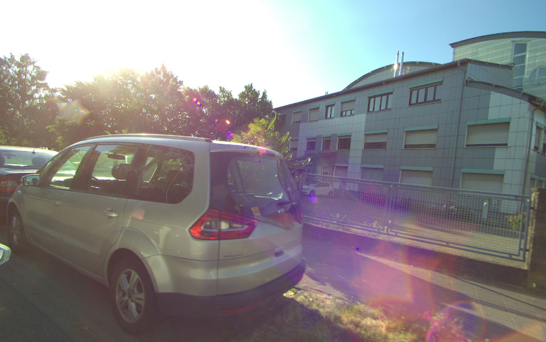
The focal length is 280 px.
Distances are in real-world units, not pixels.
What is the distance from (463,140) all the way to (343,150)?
36.2 ft

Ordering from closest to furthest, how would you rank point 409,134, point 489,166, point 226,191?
1. point 226,191
2. point 489,166
3. point 409,134

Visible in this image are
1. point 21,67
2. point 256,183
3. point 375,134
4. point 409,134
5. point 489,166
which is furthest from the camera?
point 21,67

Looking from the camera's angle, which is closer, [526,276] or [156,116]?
[526,276]

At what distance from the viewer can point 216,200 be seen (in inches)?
85.7

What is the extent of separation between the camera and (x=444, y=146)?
67.1ft

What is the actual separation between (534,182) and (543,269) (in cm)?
1884

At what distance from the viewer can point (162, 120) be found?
2990 centimetres

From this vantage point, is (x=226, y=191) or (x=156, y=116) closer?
(x=226, y=191)

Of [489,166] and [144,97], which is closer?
[489,166]

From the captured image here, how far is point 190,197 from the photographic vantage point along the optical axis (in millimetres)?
2157

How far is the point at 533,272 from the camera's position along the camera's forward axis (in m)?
4.35

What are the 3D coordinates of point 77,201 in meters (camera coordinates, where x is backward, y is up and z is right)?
(-2.95, -0.23, -2.07)

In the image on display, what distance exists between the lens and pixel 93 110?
2766cm

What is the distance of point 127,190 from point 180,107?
1192 inches

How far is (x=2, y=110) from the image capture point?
40.3 m

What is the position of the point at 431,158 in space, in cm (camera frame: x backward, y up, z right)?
(-2116, 144, 1183)

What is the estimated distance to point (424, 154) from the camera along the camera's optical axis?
21.6 m

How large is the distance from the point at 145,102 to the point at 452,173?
2849 centimetres

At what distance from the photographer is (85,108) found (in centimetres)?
2745

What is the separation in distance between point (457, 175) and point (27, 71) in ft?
256

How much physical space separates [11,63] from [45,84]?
19.1 feet

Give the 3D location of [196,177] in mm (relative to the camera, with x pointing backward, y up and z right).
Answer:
(-2251, 6, -626)
